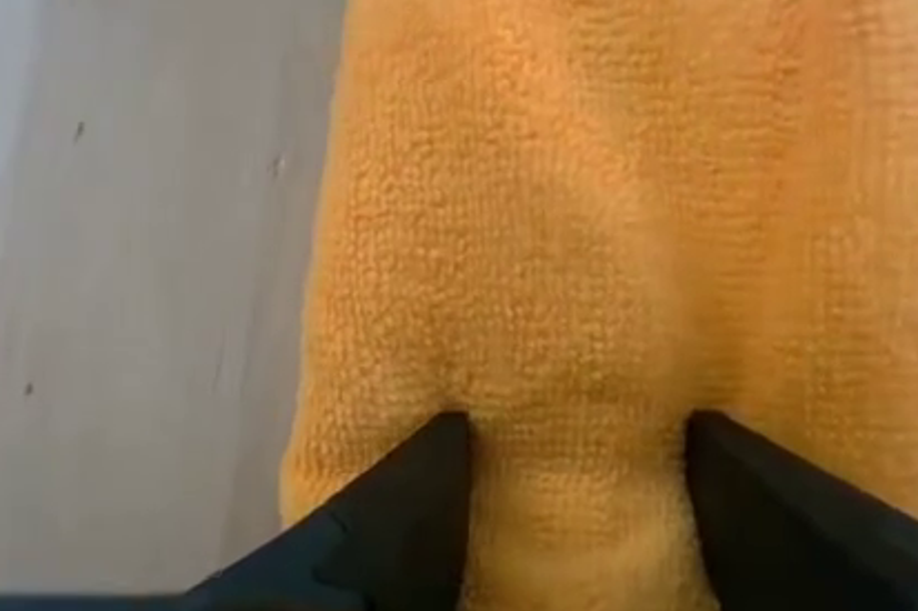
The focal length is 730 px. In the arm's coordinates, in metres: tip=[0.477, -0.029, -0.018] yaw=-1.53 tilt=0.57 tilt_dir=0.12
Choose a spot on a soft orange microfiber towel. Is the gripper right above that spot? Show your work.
Soft orange microfiber towel: pixel (650, 272)
Spot straight below the gripper: (570, 459)
Gap right in the image ≈ 0.011 m
Gap up in the image ≈ 0.025 m
Image right, in the arm's axes = (cos(yaw), sin(yaw)) = (cos(-1.53), sin(-1.53)) = (0.041, -0.999)
Image up, in the arm's axes = (-sin(yaw), cos(yaw)) = (0.999, 0.041)
Move = gap right × image right + gap up × image up = 0.011 × (0.041, -0.999) + 0.025 × (0.999, 0.041) = (0.025, -0.010) m
Target = tip + move = (0.477, -0.029) + (0.025, -0.010) = (0.502, -0.039) m
Length of the move = √(0.025² + (-0.010)²) = 0.027 m
Lined up (within 0.02 m)? 0.027 ≥ 0.02, so no
